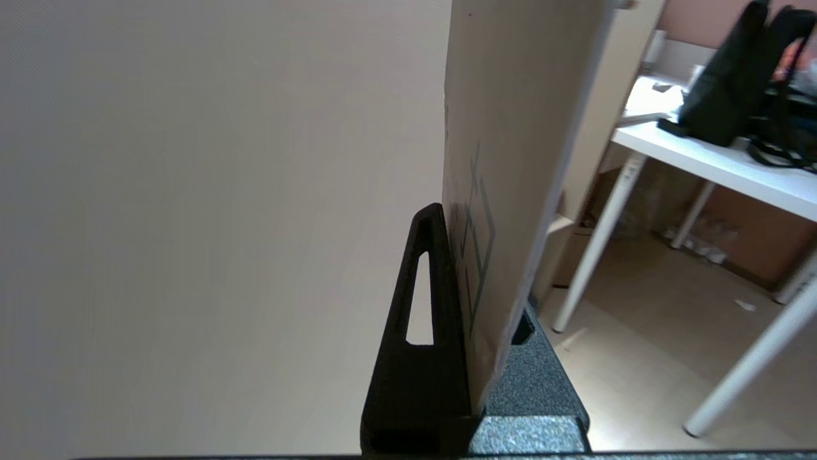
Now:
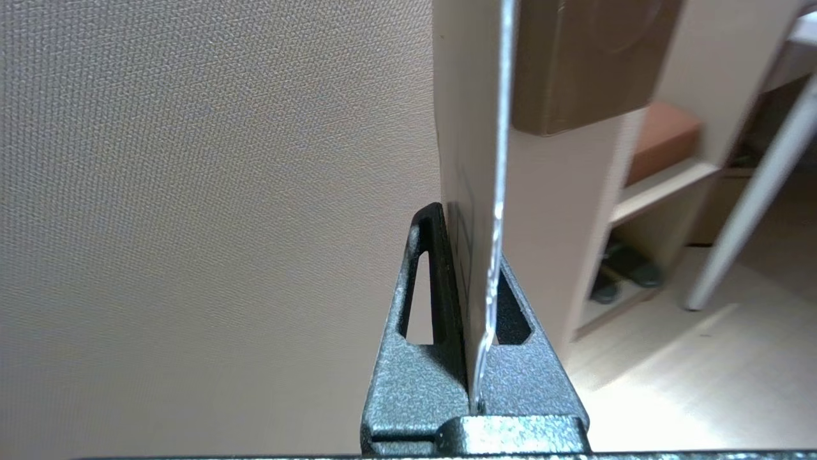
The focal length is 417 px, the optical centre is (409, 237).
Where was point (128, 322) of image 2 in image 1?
[338, 201]
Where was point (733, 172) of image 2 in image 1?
[580, 231]
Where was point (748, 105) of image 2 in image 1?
[590, 180]
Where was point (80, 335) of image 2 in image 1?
[320, 202]
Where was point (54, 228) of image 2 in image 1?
[344, 142]
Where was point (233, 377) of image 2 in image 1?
[356, 255]
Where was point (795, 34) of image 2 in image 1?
[614, 138]
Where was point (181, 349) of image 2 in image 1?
[347, 225]
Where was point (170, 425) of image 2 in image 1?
[315, 281]
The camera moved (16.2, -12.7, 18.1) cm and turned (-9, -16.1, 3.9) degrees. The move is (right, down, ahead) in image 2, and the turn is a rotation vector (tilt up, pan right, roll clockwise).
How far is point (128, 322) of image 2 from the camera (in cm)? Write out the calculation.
Same point in image 1: (338, 201)
Lens distortion: small
Without the rotation = (338, 201) rotated by (9, 16.1, -3.9) degrees = (451, 135)
Shift in x = 451 - 128 = 323 px
Pixels from centre = 451 - 409 = 42 px
Depth = (focal length × move right - pixels from centre × move ahead) / shift = (417 × 16.2 - 42 × 18.1) / 323 = (6755.4 - 760.2) / 323 = 5995.2 / 323 = 18.6 cm
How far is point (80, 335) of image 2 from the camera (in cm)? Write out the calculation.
Same point in image 1: (320, 202)
Lens distortion: small
Without the rotation = (320, 202) rotated by (9, 16.1, -3.9) degrees = (434, 138)
Shift in x = 434 - 80 = 354 px
Pixels from centre = 434 - 409 = 25 px
Depth = (focal length × move right - pixels from centre × move ahead) / shift = (417 × 16.2 - 25 × 18.1) / 354 = (6755.4 - 452.5) / 354 = 6302.9 / 354 = 17.8 cm
